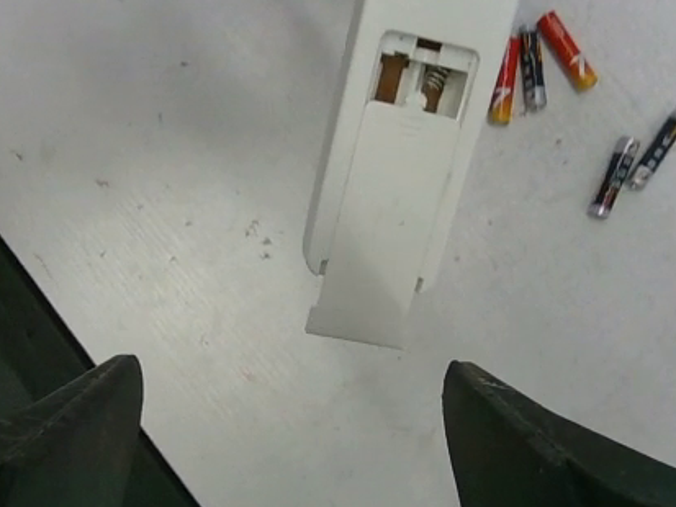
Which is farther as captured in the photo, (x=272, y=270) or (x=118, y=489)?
(x=272, y=270)

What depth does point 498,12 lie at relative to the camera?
147mm

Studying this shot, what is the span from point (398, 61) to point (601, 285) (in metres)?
0.23

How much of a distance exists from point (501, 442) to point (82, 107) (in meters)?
0.32

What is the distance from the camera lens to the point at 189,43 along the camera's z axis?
1.161ft

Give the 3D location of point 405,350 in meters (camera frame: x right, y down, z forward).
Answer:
(0.036, 0.052, 0.345)

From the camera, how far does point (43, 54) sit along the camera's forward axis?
0.36 meters

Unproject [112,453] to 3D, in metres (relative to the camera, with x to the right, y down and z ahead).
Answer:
(-0.044, 0.039, 0.120)

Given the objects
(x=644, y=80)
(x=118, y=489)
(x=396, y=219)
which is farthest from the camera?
(x=644, y=80)

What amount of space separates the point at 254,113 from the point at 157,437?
0.19 meters

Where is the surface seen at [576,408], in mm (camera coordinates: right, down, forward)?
(125, 81, 340)

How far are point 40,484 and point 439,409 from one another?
27.9cm

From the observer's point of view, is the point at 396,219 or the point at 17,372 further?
the point at 17,372

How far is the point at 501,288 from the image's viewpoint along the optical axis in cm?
34.3

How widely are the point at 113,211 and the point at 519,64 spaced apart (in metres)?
0.23

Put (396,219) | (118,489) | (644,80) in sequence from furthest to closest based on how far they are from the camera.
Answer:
(644,80), (396,219), (118,489)

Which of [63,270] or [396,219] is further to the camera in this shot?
[63,270]

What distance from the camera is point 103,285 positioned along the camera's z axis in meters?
0.35

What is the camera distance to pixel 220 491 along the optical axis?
34.8cm

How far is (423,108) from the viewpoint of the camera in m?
0.15

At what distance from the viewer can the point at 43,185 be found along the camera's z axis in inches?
14.03

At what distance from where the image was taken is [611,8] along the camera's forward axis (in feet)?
1.13

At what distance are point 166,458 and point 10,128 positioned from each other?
20.7 cm
